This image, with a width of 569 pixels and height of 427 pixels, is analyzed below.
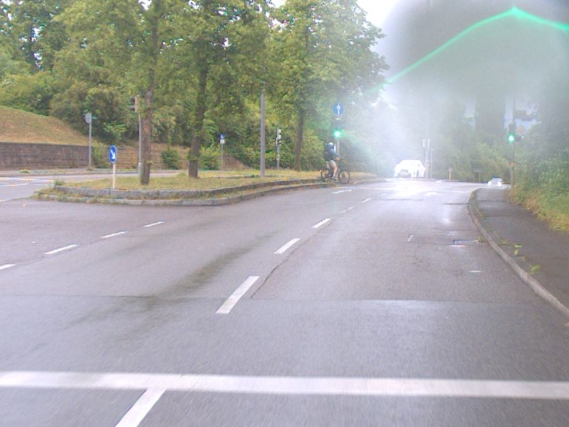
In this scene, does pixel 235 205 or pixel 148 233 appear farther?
pixel 235 205

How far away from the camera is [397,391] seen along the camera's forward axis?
743 cm

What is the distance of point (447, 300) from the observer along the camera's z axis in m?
12.1

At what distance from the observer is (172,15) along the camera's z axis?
33691mm

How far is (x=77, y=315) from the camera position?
1079 cm

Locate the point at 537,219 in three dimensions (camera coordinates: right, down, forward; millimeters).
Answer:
(5218, 122, 23653)

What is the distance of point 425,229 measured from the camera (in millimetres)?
22416

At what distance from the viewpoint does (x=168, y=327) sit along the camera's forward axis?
10117 mm

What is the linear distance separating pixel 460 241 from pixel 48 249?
275 inches

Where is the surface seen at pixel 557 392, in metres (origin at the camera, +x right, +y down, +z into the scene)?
(1.76, 1.10, 7.45)

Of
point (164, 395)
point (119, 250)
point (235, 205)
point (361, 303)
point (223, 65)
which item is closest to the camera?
point (164, 395)

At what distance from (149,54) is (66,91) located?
44684 millimetres

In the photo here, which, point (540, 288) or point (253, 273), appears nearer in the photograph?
point (540, 288)

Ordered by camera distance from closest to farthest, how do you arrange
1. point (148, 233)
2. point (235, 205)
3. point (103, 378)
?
point (103, 378) < point (148, 233) < point (235, 205)

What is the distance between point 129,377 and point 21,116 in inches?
2390

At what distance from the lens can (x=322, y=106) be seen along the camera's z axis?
60759 mm

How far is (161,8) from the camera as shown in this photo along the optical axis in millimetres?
32865

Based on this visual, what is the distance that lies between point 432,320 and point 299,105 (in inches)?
1849

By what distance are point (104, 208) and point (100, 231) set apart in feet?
21.5

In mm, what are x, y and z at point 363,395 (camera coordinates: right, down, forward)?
(508, 1112, 7505)

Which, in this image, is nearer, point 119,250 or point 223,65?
point 119,250

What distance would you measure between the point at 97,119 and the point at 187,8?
38005 millimetres

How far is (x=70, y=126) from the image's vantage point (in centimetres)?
7085
